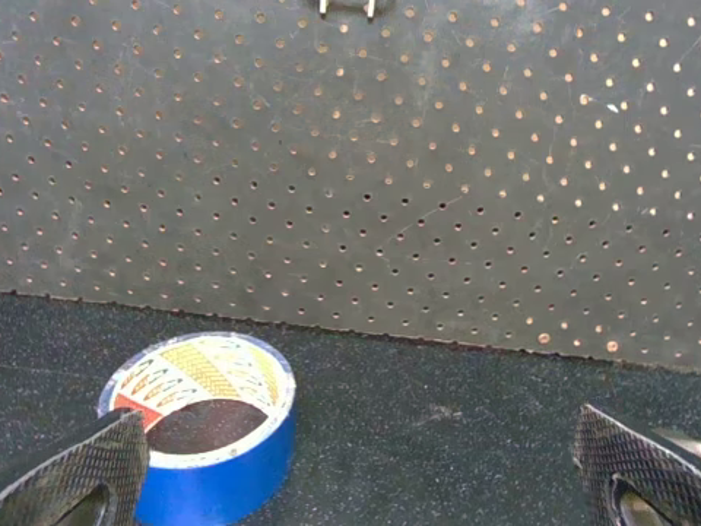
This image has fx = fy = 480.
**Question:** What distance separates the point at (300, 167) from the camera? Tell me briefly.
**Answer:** Maybe 32.2 centimeters.

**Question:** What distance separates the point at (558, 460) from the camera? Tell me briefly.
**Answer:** Maybe 27.4 centimeters.

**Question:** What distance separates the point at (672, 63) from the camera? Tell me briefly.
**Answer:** Maybe 28.7 centimeters.

